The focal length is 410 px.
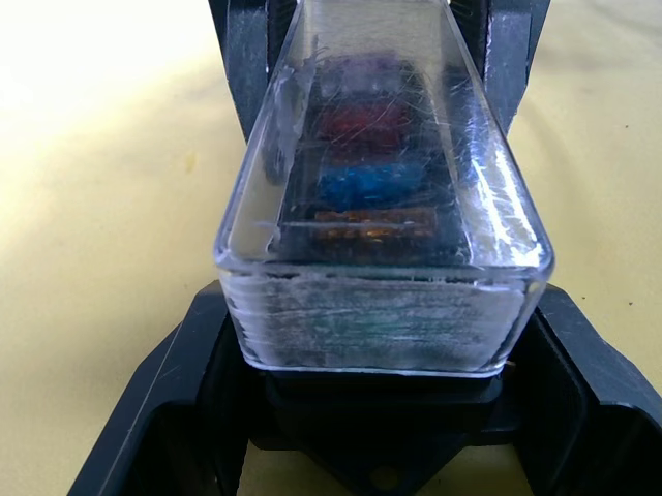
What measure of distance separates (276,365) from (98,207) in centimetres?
11.3

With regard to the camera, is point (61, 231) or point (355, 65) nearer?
point (355, 65)

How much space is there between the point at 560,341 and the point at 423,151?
1.41 inches

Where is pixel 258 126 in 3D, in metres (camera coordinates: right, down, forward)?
(-0.012, -0.020, 0.068)

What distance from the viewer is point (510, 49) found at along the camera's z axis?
0.253 ft

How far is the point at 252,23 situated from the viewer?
7.7 cm

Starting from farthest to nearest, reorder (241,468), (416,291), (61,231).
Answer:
1. (61,231)
2. (241,468)
3. (416,291)

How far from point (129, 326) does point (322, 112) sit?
0.250 ft

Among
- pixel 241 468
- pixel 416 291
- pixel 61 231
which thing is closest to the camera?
pixel 416 291

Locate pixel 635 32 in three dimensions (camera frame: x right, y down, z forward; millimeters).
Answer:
(149, -107, 200)

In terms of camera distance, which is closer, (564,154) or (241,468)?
(241,468)

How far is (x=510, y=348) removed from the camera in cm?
5.8

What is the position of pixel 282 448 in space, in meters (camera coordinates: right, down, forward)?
(-0.010, 0.038, 0.078)

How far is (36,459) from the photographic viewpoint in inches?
3.36

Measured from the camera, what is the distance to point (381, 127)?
6.5cm

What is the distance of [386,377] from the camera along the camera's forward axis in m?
0.060

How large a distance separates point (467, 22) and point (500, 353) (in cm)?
6.1

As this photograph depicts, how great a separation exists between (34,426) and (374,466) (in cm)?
7.7

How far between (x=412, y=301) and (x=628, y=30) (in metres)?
0.234

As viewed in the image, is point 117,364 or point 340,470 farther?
point 117,364

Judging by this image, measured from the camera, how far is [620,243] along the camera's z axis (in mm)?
112

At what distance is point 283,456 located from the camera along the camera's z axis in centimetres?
7.9

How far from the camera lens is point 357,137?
64mm
